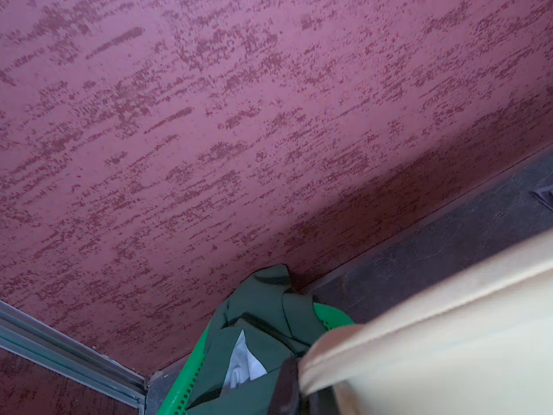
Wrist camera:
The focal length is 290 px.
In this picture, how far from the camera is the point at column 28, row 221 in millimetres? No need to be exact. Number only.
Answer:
406
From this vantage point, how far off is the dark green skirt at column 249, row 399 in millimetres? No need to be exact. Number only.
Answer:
417
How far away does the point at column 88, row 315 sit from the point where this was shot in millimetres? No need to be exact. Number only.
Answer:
517
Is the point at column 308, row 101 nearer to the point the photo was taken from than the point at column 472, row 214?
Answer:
Yes
